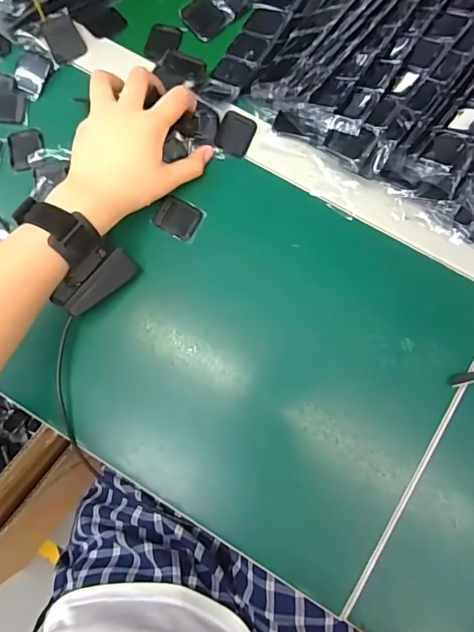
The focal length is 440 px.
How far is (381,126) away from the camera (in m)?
0.370

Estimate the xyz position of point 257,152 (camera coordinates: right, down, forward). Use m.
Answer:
(0.020, -0.156, 0.421)

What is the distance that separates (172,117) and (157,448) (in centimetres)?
38.8

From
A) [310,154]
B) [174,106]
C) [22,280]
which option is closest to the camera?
[22,280]

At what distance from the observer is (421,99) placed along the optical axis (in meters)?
0.374

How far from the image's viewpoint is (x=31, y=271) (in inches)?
12.32

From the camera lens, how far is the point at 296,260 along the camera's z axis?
17.66 inches

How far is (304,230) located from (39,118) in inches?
11.14

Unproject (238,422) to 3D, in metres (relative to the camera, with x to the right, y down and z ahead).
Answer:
(0.001, 0.132, 0.542)

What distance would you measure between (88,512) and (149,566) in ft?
0.345

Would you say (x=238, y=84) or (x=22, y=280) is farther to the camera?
(x=238, y=84)

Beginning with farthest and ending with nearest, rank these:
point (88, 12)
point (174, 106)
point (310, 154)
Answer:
point (88, 12) > point (310, 154) > point (174, 106)

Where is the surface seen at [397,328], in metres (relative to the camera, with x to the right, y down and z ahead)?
(0.154, 0.012, 0.424)

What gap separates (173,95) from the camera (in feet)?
1.231

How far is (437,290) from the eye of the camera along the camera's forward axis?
398mm

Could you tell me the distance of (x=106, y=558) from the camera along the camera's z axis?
0.510 metres

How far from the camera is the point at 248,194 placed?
0.429m

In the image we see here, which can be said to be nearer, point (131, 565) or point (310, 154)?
point (310, 154)

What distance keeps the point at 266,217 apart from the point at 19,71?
28.7 centimetres

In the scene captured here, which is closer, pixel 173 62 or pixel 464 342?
pixel 464 342

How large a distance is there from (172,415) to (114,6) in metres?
0.464

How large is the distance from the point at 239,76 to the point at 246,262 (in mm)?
182

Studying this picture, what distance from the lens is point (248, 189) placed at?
42.8 cm
